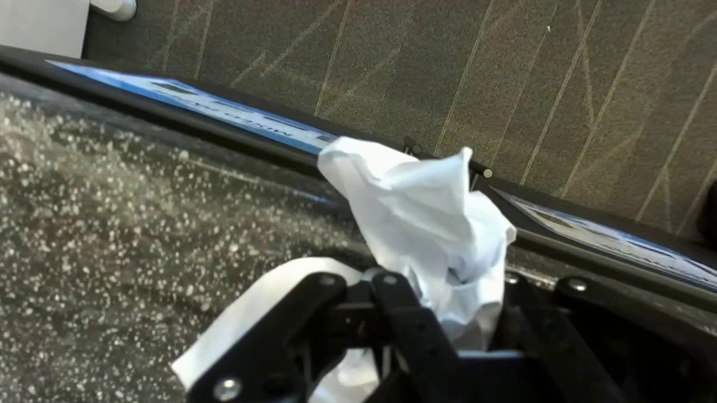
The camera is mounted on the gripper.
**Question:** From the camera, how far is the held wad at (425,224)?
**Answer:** 14.3 cm

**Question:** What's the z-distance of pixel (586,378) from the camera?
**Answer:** 7.7 cm

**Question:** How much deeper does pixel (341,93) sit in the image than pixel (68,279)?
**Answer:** 79.9 cm

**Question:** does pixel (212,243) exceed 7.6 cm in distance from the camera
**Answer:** yes

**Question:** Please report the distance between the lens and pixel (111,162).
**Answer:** 17.4 cm

